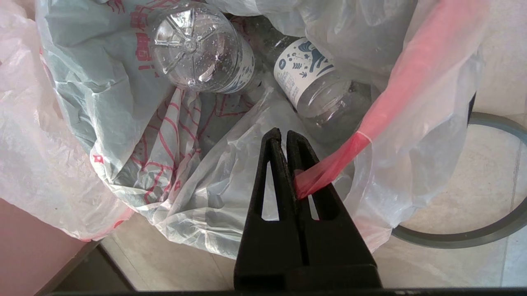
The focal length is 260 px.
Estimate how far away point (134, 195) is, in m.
0.20
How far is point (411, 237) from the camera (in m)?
0.48
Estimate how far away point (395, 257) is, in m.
0.52
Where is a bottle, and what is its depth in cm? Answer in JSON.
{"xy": [202, 52], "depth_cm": 19.0}
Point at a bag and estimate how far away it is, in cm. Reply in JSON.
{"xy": [171, 139], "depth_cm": 21.9}
